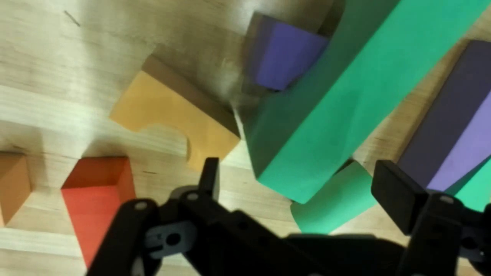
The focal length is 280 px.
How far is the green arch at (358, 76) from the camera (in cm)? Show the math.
Actual span: about 4.7 cm
Opposite edges: (327, 47), (394, 109)
Span in pixels = sqrt((394 - 327)^2 + (109 - 47)^2) = 91 px
Distance from the camera = focal length * actual span / span in pixels = 280 * 4.7 / 91 = 14.5 cm
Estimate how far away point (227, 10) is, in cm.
18.1
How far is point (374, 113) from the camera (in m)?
0.139
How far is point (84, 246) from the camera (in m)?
0.210
